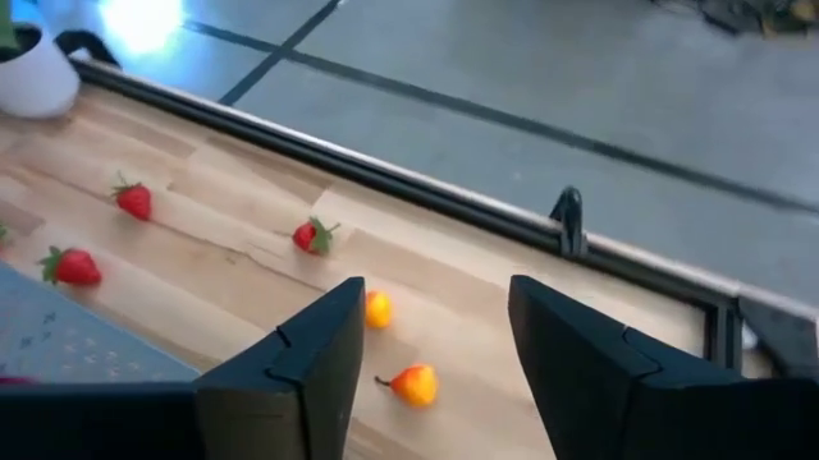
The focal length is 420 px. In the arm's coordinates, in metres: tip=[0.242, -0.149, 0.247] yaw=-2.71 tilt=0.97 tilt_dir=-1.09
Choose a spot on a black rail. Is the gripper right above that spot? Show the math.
Black rail: pixel (513, 219)
Going straight down, the gripper lands at: (442, 443)
Gap right in the picture ≈ 0.081 m
Gap up in the picture ≈ 0.204 m
Picture right, in the arm's axes = (cos(yaw), sin(yaw)) = (cos(-2.71), sin(-2.71)) = (-0.908, -0.418)
Picture up, in the arm's axes = (-sin(yaw), cos(yaw)) = (0.418, -0.908)
Move = gap right × picture right + gap up × picture up = 0.081 × (-0.908, -0.418) + 0.204 × (0.418, -0.908) = (0.012, -0.219) m
Target = tip + move = (0.242, -0.149) + (0.012, -0.219) = (0.254, -0.368) m
Length of the move = √(0.012² + (-0.219)²) = 0.219 m
Lined up (within 0.02 m)? 0.219 ≥ 0.02, so no
